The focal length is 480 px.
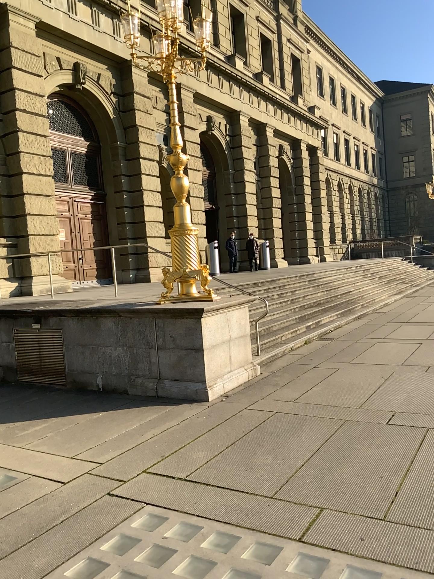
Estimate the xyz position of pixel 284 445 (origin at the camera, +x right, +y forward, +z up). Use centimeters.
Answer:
(58, 405, -137)

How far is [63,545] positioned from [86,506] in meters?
0.45

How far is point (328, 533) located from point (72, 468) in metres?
2.16

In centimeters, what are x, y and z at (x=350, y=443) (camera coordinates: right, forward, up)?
(111, 398, -133)

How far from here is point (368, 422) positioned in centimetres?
438

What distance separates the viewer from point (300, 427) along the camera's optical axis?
443 cm

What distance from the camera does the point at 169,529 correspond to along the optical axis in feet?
9.65

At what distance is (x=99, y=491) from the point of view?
11.5 feet

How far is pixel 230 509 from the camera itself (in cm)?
310

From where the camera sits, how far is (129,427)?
4855mm

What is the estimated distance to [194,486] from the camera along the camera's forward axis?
3459 mm

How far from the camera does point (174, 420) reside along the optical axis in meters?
4.95

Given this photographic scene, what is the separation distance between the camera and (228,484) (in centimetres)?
345

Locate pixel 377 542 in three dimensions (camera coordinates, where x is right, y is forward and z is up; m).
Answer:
(0.88, 2.62, -1.42)
